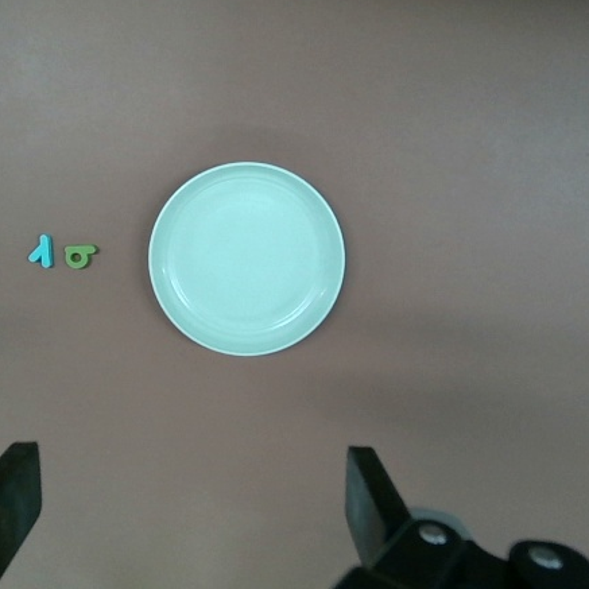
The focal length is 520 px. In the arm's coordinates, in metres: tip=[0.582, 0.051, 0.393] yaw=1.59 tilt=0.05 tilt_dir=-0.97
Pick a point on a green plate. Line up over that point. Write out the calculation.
Green plate: pixel (245, 251)
Where the gripper would land: (232, 271)
Gap right in the picture ~ 0.014 m
Gap up in the picture ~ 0.022 m
Picture right, in the arm's axes = (cos(yaw), sin(yaw)) = (cos(1.59), sin(1.59)) = (-0.019, 1.000)
Picture up, in the arm's axes = (-sin(yaw), cos(yaw)) = (-1.000, -0.019)
Move = gap right * picture right + gap up * picture up = 0.014 * (-0.019, 1.000) + 0.022 * (-1.000, -0.019) = (-0.022, 0.014) m
Target = tip + move = (0.582, 0.051) + (-0.022, 0.014) = (0.560, 0.065) m
Length of the move = sqrt((-0.022)**2 + 0.014**2) = 0.026 m
Lined up to begin with (within 0.02 m)? 0.026 >= 0.02, so no
